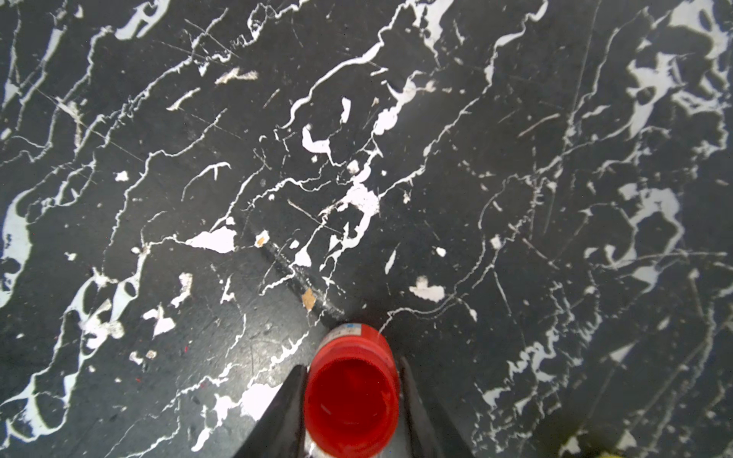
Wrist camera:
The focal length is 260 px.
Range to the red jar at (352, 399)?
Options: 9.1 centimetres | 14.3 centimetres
9.1 centimetres

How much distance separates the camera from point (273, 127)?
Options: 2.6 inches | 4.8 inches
4.8 inches

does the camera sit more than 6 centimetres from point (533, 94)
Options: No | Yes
Yes

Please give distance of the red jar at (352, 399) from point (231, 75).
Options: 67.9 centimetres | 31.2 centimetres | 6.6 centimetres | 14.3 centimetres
14.3 centimetres

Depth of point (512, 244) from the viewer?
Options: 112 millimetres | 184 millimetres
112 millimetres

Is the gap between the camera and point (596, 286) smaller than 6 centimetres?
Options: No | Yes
No

